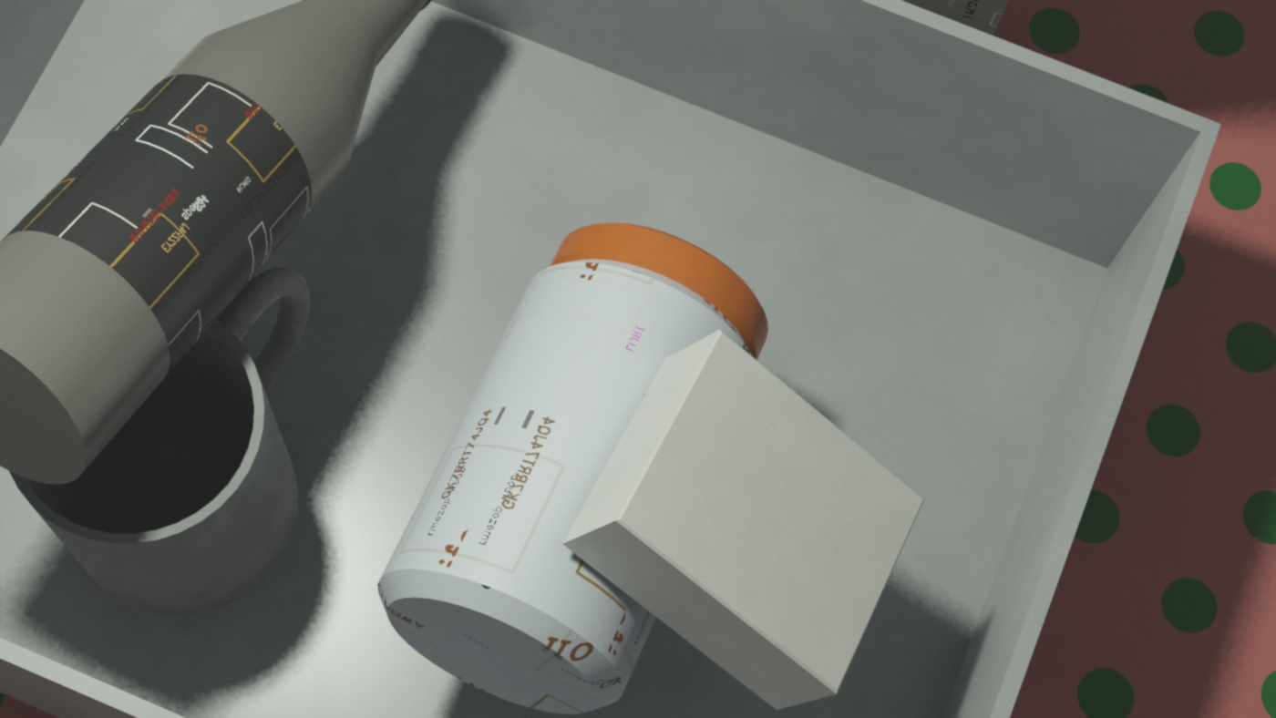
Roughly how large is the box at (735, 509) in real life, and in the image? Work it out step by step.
True size ≈ 9.0 cm
Edge pixels: (627, 426), (872, 615)
Size in the image = √((872 - 627)² + (615 - 426)²) = 309 px
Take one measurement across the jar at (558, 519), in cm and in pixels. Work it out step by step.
True size ≈ 15.3 cm
Edge pixels: (475, 687), (696, 246)
Size in the image = √((696 - 475)² + (687 - 246)²) = 493 px
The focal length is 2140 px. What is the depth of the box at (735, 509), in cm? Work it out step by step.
Distance = focal length · true size / size in the image = 2140 · 9.0 / 309 = 62.3 cm
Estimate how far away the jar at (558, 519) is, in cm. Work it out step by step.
Distance = focal length · true size / size in the image = 2140 · 15.3 / 493 = 66.4 cm
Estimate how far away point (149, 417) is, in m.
0.747
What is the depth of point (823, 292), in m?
0.778
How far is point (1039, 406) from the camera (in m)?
0.767
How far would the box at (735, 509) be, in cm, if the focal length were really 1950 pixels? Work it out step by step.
Distance = focal length · true size / size in the image = 1950 · 9.0 / 309 = 56.8 cm
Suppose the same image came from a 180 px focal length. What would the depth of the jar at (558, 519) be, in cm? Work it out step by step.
Distance = focal length · true size / size in the image = 180 · 15.3 / 493 = 5.6 cm
